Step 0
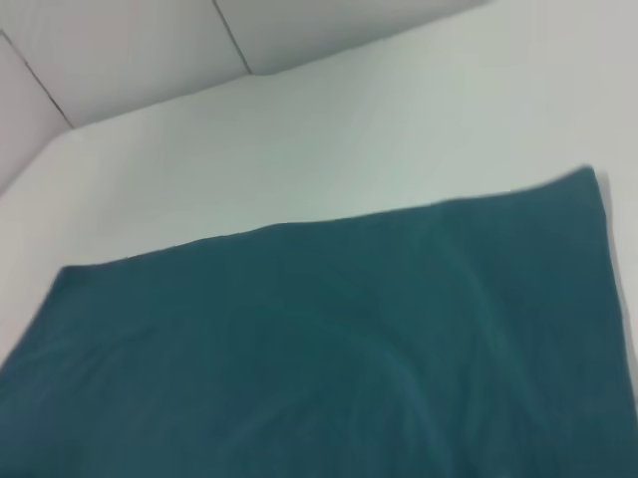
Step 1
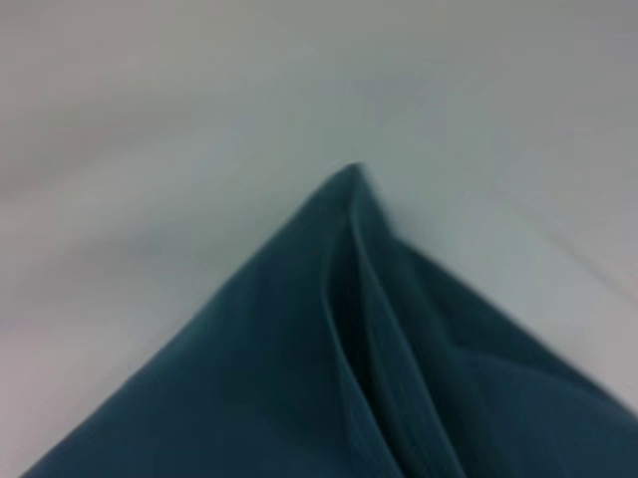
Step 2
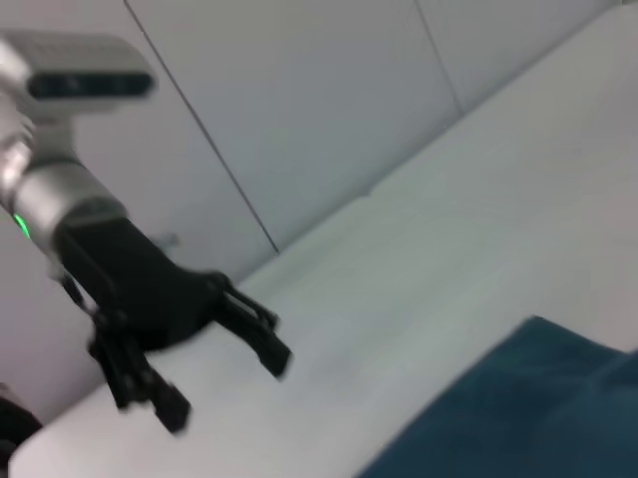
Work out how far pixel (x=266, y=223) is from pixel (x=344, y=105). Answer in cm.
Roughly 21.5 cm.
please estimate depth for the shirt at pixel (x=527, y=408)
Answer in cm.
Depth: 40.7 cm.
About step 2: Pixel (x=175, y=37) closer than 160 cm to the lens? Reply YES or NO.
YES
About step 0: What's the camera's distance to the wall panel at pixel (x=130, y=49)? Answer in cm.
Roughly 95.5 cm.
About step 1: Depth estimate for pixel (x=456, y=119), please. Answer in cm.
Roughly 42.8 cm from the viewpoint.
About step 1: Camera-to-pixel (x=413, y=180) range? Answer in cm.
38.8 cm from the camera.
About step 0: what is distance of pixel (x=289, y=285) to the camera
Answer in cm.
Its depth is about 49.1 cm.
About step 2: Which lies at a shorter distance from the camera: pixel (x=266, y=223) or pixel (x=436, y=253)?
Pixel (x=436, y=253) is closer to the camera.
